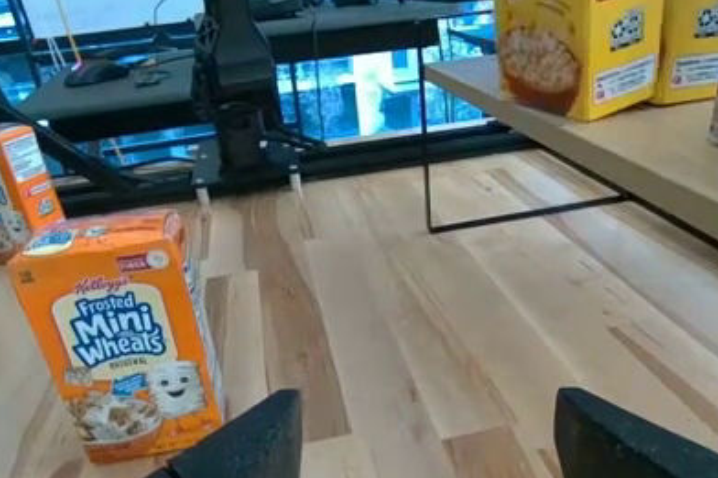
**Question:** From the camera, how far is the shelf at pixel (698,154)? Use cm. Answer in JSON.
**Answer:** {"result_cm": 22.3}

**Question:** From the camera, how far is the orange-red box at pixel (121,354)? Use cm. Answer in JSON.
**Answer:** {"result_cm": 29.1}

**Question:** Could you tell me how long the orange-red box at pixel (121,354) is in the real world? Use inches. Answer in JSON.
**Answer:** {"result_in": 5.0}

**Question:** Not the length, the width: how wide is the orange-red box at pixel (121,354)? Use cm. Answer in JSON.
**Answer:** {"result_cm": 7.7}

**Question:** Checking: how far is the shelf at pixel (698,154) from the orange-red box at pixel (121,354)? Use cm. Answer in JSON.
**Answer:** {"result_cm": 26.9}

